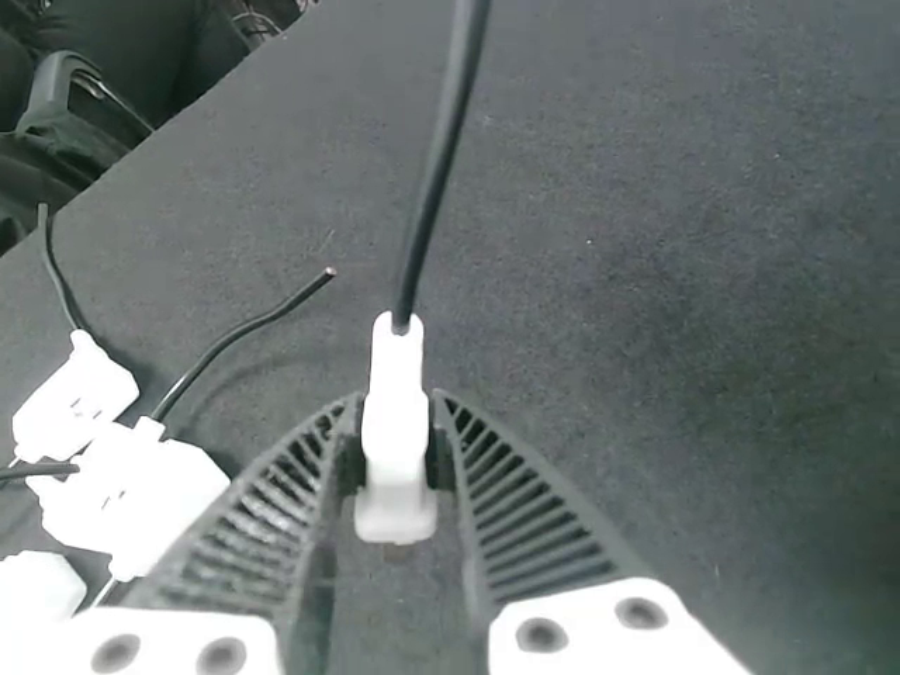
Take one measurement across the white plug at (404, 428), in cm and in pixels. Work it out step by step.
Real size ≈ 1.3 cm
Endpoints: (362, 428), (429, 428)
Size in pixels = 429 - 362 = 67 px
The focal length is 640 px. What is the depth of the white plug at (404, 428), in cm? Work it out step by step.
Depth = focal length · real size / size in pixels = 640 · 1.3 / 67 = 12.4 cm
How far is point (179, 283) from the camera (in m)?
0.322
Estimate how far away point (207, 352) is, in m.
0.285
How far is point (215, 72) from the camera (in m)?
1.043
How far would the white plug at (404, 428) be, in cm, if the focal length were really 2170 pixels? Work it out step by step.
Depth = focal length · real size / size in pixels = 2170 · 1.3 / 67 = 42.1 cm
